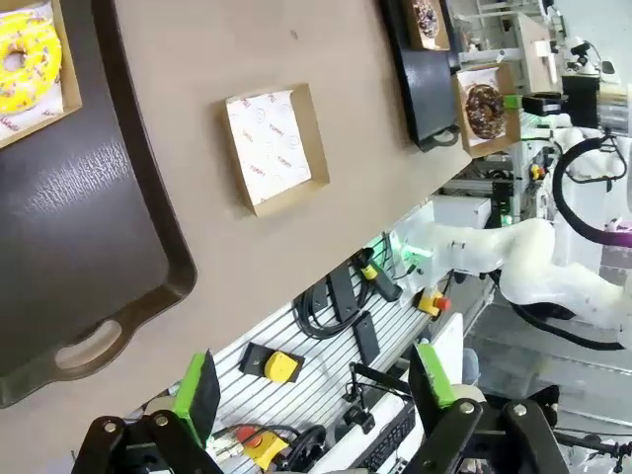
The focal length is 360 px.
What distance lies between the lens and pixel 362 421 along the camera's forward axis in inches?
33.96

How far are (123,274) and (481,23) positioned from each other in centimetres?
335.6

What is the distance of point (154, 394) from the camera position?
373 millimetres

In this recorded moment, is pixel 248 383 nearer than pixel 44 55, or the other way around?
pixel 44 55

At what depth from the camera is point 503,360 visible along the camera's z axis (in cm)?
360.5

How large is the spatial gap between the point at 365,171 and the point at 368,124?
3.16 inches

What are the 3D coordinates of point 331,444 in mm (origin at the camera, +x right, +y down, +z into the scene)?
(42, 538, 846)

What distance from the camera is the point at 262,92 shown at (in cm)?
42.3

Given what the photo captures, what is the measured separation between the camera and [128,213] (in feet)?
1.082

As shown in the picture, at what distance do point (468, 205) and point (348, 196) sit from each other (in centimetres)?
192.8

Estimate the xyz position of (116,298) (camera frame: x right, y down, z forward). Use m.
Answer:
(-0.207, 0.059, 0.330)

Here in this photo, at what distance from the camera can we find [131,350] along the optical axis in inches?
13.71

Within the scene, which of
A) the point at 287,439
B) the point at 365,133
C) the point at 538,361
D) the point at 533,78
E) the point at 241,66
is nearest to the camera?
the point at 241,66

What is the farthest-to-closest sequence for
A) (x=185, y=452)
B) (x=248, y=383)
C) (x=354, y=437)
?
(x=354, y=437) → (x=248, y=383) → (x=185, y=452)

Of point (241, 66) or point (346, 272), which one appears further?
point (346, 272)

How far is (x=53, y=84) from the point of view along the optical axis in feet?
0.758

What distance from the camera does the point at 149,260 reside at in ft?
1.157

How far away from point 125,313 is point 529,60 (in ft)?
7.912

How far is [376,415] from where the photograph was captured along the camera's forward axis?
2.903ft

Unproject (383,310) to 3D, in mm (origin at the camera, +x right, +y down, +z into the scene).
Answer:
(185, 187, 953)

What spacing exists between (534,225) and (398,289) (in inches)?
15.62

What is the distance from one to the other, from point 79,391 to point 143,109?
0.312 metres

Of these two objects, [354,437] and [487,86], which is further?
[354,437]
